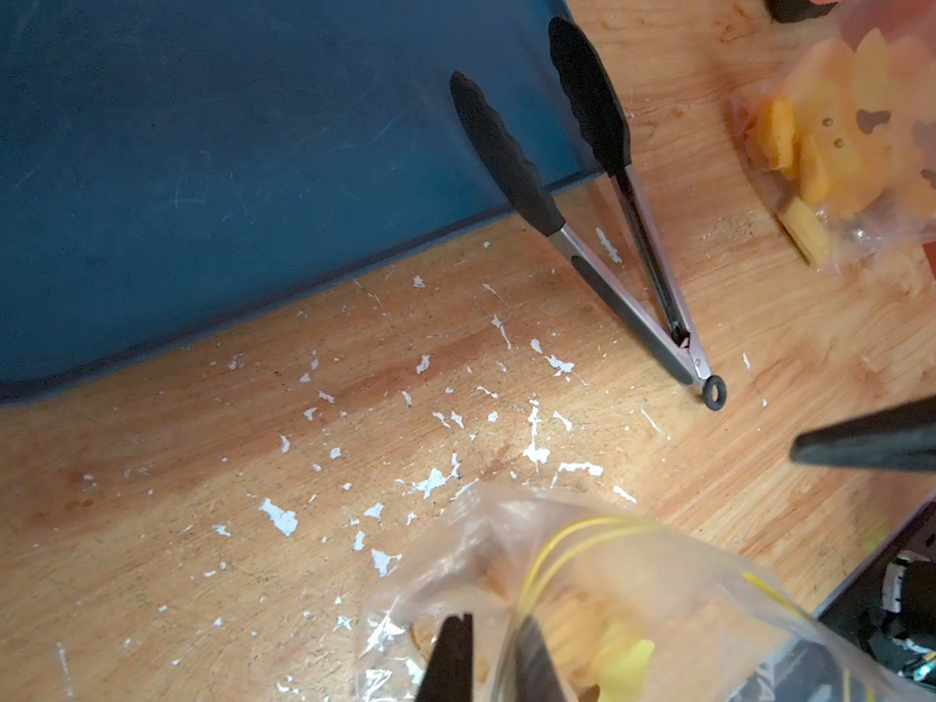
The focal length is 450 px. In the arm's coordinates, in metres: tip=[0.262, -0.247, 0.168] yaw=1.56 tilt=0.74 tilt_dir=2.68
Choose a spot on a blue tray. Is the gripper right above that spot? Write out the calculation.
Blue tray: at (121, 173)
Where the gripper would land: (388, 541)
Error right in the picture ≈ -0.130 m
Error up in the picture ≈ 0.161 m
Picture right, in the arm's axes = (cos(yaw), sin(yaw)) = (cos(1.56), sin(1.56)) = (0.011, 1.000)
Picture up, in the arm's axes = (-sin(yaw), cos(yaw)) = (-1.000, 0.011)
Move = error right * picture right + error up * picture up = -0.130 * (0.011, 1.000) + 0.161 * (-1.000, 0.011) = (-0.162, -0.128) m
Target = tip + move = (0.262, -0.247) + (-0.162, -0.128) = (0.100, -0.375) m
Distance to move = sqrt((-0.162)^2 + (-0.128)^2) = 0.206 m
Lined up (within 0.02 m)? 0.206 >= 0.02, so no
